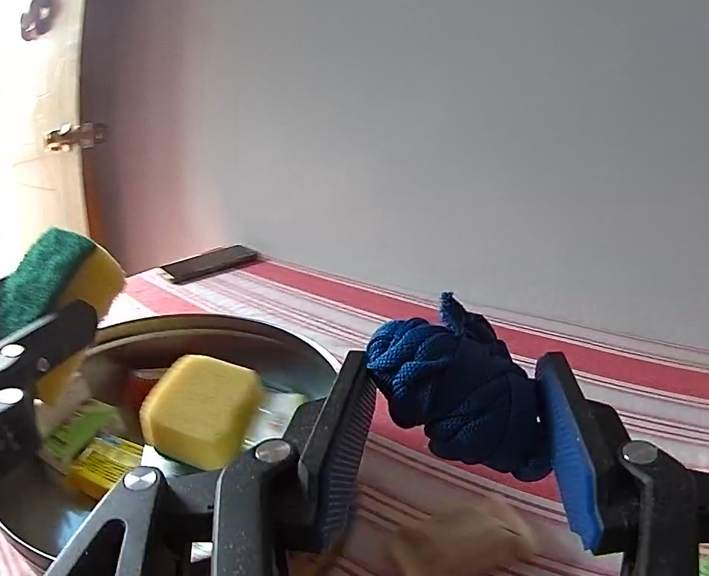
<question>Which of the metal bowl at <269, 335> or pixel <345, 138> is the shorter distance from the camera?</question>
<answer>The metal bowl at <269, 335></answer>
<question>How far would I have to move to get from pixel <91, 264> to the metal bowl at <269, 335> in a straight line?</question>
<answer>201 mm</answer>
<question>Report the depth value at pixel <91, 264>.</question>
<answer>172 mm</answer>
<question>depth of pixel <190, 397></question>
<answer>239 mm</answer>
<question>Pixel <585, 174> — depth?</question>
<answer>412 mm</answer>
<question>Find the depth of pixel <306, 444>.</question>
<answer>86 mm</answer>
